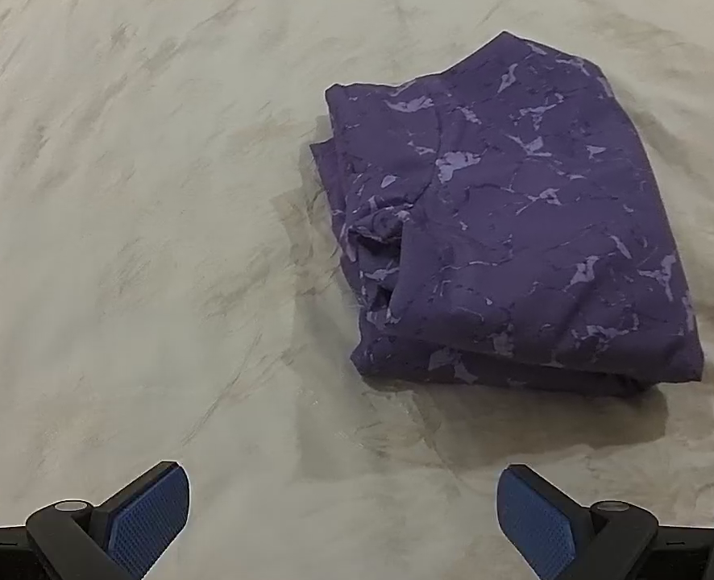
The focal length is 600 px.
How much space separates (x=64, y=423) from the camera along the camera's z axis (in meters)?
0.26

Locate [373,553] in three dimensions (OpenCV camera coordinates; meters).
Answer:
(0.007, 0.109, 0.234)

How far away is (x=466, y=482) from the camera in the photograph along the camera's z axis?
0.25 m

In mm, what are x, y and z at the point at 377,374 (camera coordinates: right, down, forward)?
(10, 39, 279)

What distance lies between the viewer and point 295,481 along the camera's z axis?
250 mm

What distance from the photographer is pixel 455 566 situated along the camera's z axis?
0.23 meters

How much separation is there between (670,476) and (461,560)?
0.11 metres

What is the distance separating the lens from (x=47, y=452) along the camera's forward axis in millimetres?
252

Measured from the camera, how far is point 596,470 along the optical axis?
0.26m

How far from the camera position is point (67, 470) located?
9.74 inches

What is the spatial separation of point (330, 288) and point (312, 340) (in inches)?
1.27

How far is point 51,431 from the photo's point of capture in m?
0.26

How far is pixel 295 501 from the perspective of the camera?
0.803 feet

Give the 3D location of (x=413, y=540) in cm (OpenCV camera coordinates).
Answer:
(2.4, 10.5, 23.8)
